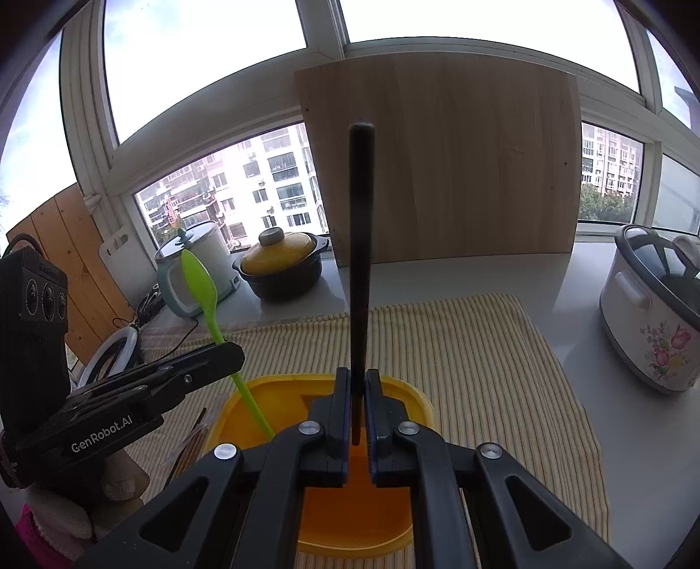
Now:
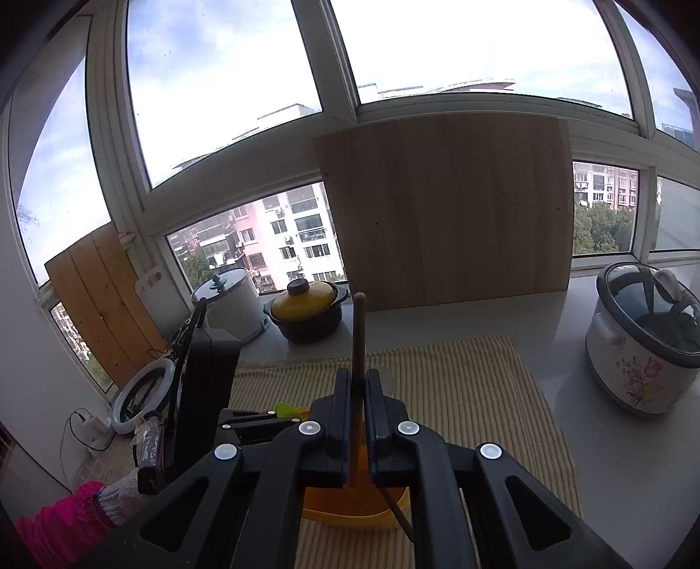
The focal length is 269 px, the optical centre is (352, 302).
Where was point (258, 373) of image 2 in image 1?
[225, 337]
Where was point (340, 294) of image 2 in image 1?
[320, 244]
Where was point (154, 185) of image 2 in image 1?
[122, 140]
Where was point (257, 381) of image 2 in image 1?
hidden
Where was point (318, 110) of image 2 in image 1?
[302, 47]
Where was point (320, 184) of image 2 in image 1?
[301, 128]
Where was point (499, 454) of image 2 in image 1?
on the gripper
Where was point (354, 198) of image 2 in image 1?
[339, 135]
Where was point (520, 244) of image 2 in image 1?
[524, 197]
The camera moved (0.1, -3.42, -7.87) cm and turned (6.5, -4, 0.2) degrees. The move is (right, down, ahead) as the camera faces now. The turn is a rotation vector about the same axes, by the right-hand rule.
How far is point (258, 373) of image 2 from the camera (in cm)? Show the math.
In image 1: (225, 337)
Lens distortion: too large to triangulate
Depth ≈ 52.5 cm
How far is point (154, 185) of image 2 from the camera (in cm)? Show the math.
In image 1: (122, 140)
Lens distortion: too large to triangulate
Depth ≈ 60.1 cm
